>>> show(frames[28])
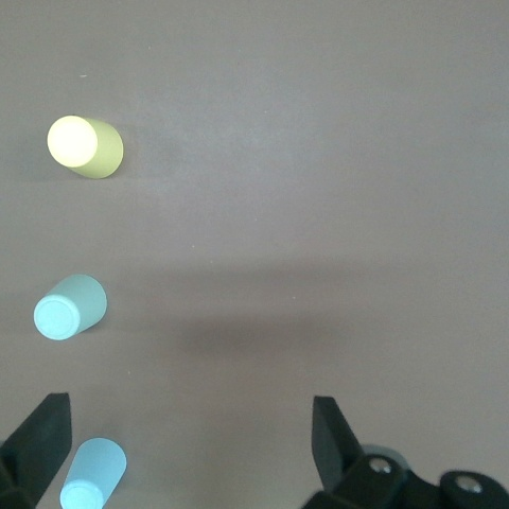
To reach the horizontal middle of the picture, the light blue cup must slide right.
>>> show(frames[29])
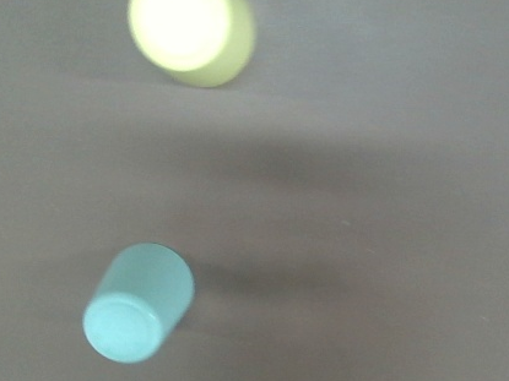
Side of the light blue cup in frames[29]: left.
